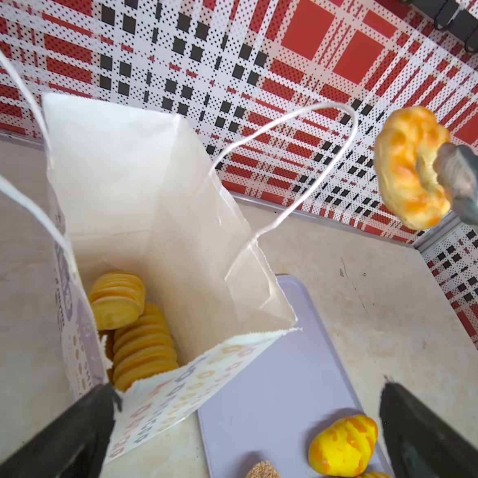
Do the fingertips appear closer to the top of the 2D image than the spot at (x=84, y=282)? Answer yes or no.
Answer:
No.
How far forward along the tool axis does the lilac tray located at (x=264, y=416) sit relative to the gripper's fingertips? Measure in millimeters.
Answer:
187 mm.
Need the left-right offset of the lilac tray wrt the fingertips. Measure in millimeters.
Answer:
Right: 28 mm.
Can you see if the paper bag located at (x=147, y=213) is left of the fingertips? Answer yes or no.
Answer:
Yes.
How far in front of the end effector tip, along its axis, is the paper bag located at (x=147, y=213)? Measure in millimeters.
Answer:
267 mm.
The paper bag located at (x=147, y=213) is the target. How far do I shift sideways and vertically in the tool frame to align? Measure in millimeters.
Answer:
Left: 122 mm, down: 38 mm.
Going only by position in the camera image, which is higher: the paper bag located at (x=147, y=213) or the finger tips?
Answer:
The paper bag located at (x=147, y=213).
